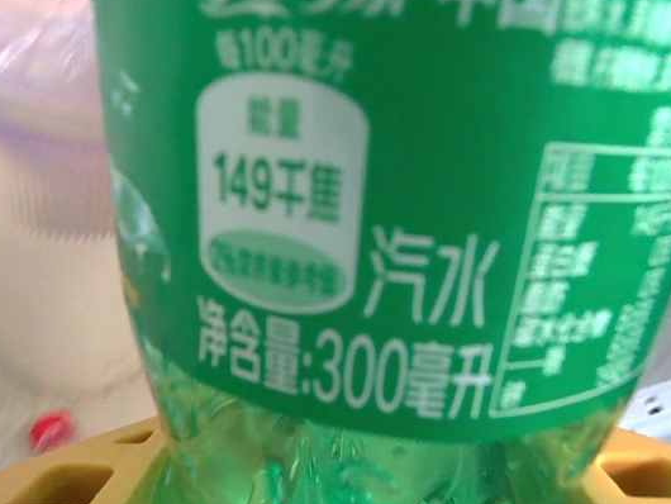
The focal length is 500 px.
depth to the point at <181, 169>: 2 inches
camera range to the point at <24, 148>: 12 inches
the point at <19, 459> depth: 16 inches
more distant: the point at <29, 464> or the point at <81, 179>: the point at <81, 179>
range to the point at <82, 112>: 12 inches
